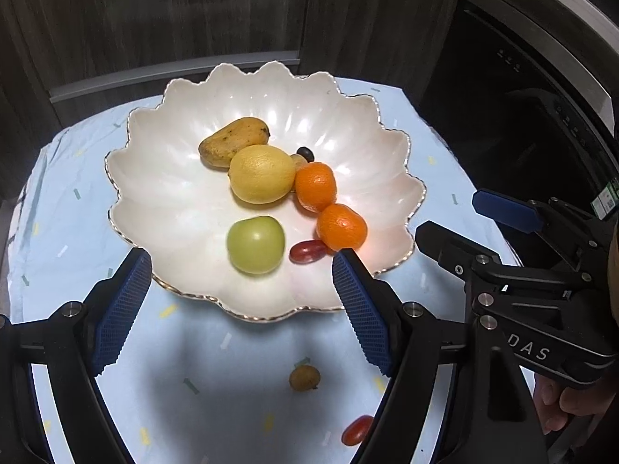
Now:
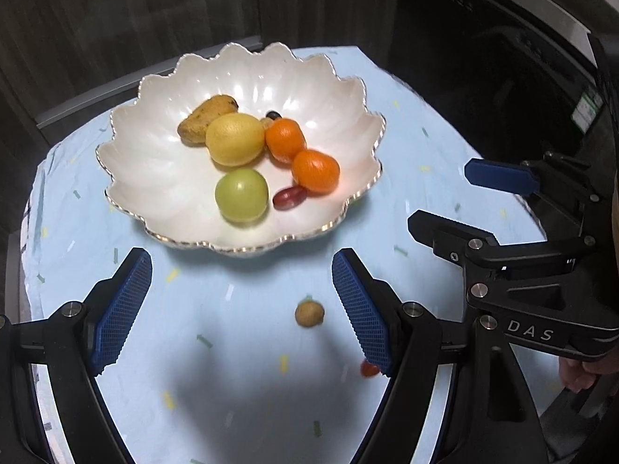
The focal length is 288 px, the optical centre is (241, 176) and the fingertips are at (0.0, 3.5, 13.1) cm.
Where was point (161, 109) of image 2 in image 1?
[185, 120]
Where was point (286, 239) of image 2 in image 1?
[301, 309]
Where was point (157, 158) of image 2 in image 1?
[172, 175]
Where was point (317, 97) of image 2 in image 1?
[355, 141]
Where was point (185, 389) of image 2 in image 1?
[163, 428]
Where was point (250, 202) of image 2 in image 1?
[264, 257]
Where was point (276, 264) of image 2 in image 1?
[280, 322]
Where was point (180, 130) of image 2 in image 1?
[202, 149]
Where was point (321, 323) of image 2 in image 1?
[314, 389]
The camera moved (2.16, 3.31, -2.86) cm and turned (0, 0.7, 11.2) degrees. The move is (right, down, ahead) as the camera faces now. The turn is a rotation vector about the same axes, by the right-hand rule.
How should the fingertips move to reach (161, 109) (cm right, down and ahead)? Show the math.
Match in image 1: (185, 120)
Lens distortion: too large to triangulate
Depth ≈ 33.7 cm
Right of the camera ≈ -9.8 cm
Down from the camera ≈ -8.2 cm
Offset = (right, down, depth) - fingertips = (-9.8, -8.2, 33.7) - (0.0, 3.5, 13.1) = (-9.8, -11.7, 20.6) cm
Between the fingers? no
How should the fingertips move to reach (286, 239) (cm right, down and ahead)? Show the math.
Match in image 1: (301, 309)
Lens distortion: too large to triangulate
Depth ≈ 20.0 cm
Right of the camera = (x - centre x) × depth / focal length = (286 - 241) × 20.0 / 288 = 3.1 cm
Down from the camera = (y - centre y) × depth / focal length = (239 - 176) × 20.0 / 288 = 4.4 cm
Offset = (right, down, depth) - fingertips = (3.1, 4.4, 20.0) - (0.0, 3.5, 13.1) = (3.1, 0.9, 6.9) cm
Between the fingers? no
